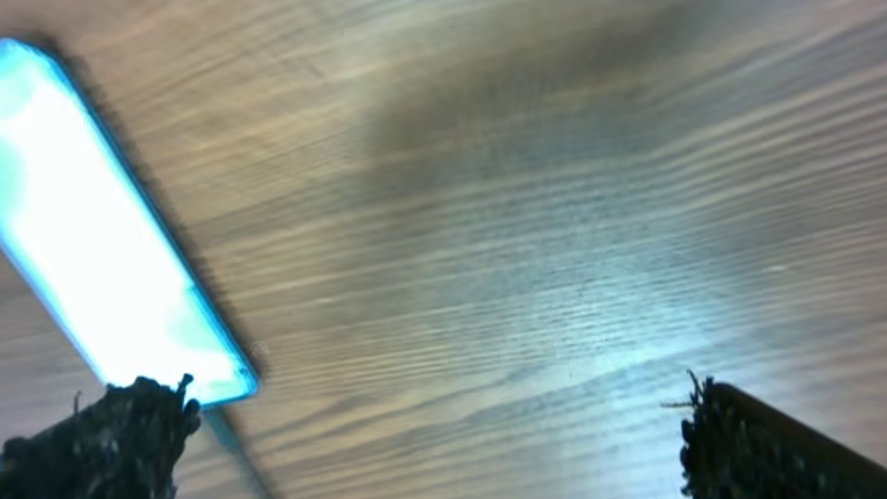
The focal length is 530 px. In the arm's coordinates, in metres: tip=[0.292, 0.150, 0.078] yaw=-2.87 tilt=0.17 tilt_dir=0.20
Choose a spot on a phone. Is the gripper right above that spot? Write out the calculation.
Phone: at (22, 149)
Spot straight below the gripper: (492, 208)
Offset right in the image: about -0.177 m
Offset up in the image: about 0.013 m
Image right, in the arm's axes = (cos(yaw), sin(yaw)) = (cos(-2.87), sin(-2.87)) = (-0.963, -0.268)
Image up, in the arm's axes = (-sin(yaw), cos(yaw)) = (0.268, -0.963)
Move = offset right * image right + offset up * image up = -0.177 * (-0.963, -0.268) + 0.013 * (0.268, -0.963) = (0.174, 0.035) m
Goal = tip + move = (0.292, 0.150) + (0.174, 0.035) = (0.466, 0.185) m
Distance to move = sqrt(0.174^2 + 0.035^2) = 0.177 m
Lined up (within 0.02 m)? 0.177 >= 0.02, so no
